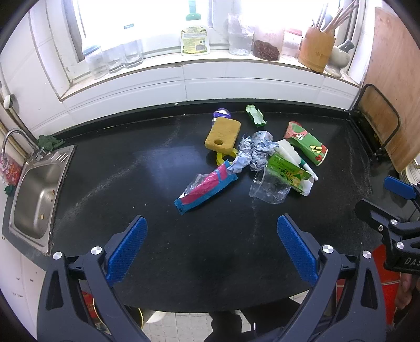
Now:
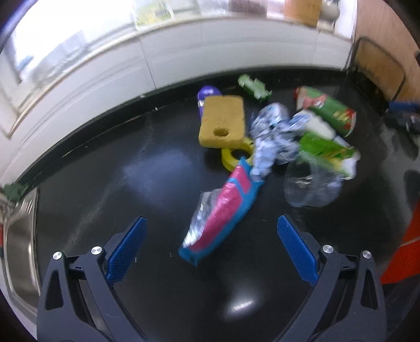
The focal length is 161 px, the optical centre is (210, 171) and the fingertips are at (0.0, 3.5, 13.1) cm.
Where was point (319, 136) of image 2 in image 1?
[285, 158]
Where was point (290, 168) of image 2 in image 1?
[259, 175]
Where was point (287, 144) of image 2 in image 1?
[258, 158]
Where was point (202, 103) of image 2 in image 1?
[215, 119]
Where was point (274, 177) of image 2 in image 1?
[248, 178]
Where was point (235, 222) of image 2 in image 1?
[211, 193]
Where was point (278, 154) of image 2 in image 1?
[252, 164]
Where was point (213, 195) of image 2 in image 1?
[203, 177]
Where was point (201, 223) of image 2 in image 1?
[192, 188]
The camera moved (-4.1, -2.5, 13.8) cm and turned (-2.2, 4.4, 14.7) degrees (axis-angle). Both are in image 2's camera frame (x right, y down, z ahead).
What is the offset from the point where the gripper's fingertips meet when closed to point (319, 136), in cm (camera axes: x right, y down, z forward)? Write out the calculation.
Same point in image 1: (285, 158)
Lens distortion: too large to triangulate
Estimated depth ≈ 19.8 cm
Right of the camera ≈ 16.4 cm
Down from the camera ≈ -5.2 cm
From the fingertips = (right, down, depth) − fingertips = (16.4, -5.2, 19.8) − (0.0, 3.5, 13.1) = (16.4, -8.7, 6.7) cm
Between the fingers? no
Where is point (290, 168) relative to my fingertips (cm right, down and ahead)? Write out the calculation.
Same point in image 1: (259, 175)
Lens distortion: too large to triangulate
Estimated depth ≈ 22.3 cm
Right of the camera ≈ 12.1 cm
Down from the camera ≈ -0.4 cm
From the fingertips = (right, down, depth) − fingertips = (12.1, -0.4, 22.3) − (0.0, 3.5, 13.1) = (12.1, -3.9, 9.2) cm
Between the fingers? no
